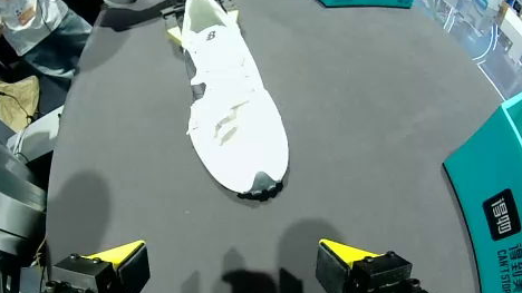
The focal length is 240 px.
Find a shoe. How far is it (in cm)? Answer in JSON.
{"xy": [235, 132], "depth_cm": 24.4}
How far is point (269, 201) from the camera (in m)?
0.26
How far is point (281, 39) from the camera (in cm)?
38.5
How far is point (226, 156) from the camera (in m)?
0.24
